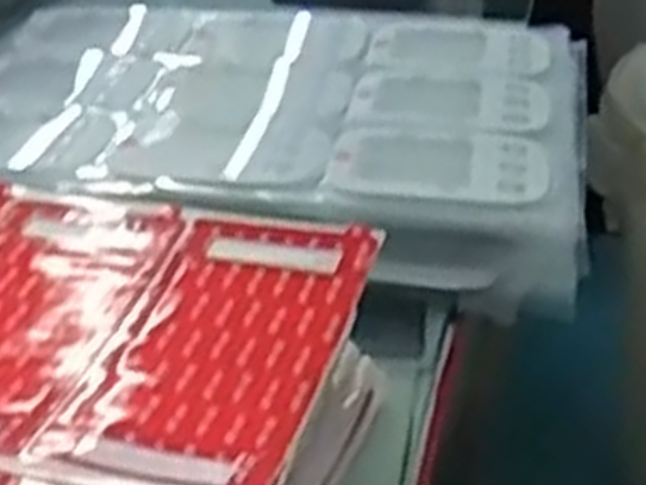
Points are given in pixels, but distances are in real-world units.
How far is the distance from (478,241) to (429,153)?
78 mm

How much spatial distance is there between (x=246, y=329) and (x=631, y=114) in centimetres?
101.8

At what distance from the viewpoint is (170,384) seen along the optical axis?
56.0 cm

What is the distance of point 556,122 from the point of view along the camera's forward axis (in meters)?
0.825

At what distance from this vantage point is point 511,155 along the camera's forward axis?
2.523 ft

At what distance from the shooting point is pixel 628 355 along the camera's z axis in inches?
66.84

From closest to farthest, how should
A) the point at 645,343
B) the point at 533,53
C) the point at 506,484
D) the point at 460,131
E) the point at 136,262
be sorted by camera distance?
1. the point at 136,262
2. the point at 460,131
3. the point at 533,53
4. the point at 645,343
5. the point at 506,484

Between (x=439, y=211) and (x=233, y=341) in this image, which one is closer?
(x=233, y=341)

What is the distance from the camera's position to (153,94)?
83.5cm

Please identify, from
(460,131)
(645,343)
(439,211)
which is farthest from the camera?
(645,343)

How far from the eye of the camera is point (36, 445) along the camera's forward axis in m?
0.521

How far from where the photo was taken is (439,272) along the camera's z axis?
734 mm

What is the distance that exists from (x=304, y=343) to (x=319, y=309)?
0.030 meters

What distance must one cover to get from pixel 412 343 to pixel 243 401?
0.184m

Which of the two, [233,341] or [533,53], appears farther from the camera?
[533,53]

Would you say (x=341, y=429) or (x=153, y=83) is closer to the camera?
(x=341, y=429)

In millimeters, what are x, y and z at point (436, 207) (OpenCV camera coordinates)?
(63, -19, 725)

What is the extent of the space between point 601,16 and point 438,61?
3.585 feet

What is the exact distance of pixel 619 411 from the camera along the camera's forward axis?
69.25 inches

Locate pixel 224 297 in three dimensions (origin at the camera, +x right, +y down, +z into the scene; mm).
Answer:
(-47, 26, 614)

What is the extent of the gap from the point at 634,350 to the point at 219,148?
1.044m

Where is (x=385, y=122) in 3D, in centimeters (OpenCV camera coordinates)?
(3.9, -7.5, 82.0)

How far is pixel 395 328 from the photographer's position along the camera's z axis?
71.2 centimetres
